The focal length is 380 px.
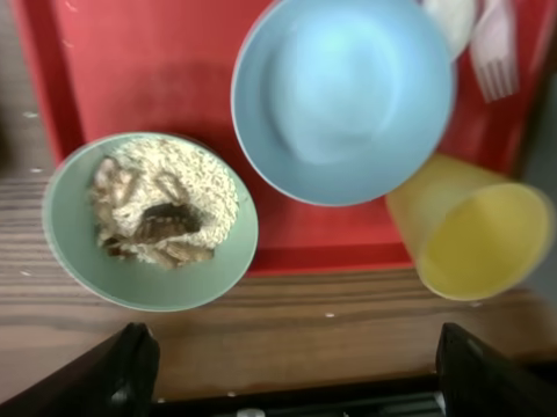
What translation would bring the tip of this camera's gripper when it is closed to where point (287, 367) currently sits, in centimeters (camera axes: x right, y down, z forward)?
(0.4, 11.7, 26.0)

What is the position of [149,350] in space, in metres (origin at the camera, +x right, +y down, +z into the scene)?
(-0.032, 0.035, 0.094)

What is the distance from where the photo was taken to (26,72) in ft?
0.73

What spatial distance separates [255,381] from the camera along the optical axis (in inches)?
14.21

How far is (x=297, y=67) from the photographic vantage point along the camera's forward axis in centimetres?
22.6

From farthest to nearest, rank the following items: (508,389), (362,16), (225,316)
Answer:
(225,316)
(362,16)
(508,389)

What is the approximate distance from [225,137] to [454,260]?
164 millimetres

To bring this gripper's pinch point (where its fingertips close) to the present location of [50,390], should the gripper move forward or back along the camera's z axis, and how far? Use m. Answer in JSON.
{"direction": "back", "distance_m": 0.032}

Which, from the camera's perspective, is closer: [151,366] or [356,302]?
[151,366]

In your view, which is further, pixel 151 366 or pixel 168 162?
pixel 168 162

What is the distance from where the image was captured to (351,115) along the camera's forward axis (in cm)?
24.2

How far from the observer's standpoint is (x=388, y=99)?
0.24m

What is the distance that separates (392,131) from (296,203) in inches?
3.29

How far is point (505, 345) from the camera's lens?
14.58 inches

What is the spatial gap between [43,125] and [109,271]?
0.10 meters

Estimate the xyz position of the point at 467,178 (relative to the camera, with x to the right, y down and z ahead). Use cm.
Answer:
(10.4, -1.6, 20.3)

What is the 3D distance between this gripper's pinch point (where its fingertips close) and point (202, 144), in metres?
0.17

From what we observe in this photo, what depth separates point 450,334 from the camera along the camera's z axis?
3.35 inches

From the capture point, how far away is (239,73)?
0.19 metres

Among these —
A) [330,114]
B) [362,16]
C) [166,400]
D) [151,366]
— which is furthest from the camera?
[166,400]

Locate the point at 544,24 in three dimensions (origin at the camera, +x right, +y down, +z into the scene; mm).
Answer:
(161, -111, 217)

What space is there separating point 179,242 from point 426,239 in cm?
16.5

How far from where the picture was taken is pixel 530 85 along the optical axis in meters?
0.23

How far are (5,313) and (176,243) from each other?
0.15 meters

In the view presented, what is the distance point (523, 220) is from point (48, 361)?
0.38 meters

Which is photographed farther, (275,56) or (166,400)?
(166,400)

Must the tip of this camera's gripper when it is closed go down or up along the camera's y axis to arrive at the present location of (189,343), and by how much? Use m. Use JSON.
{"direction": "down", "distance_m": 0.084}
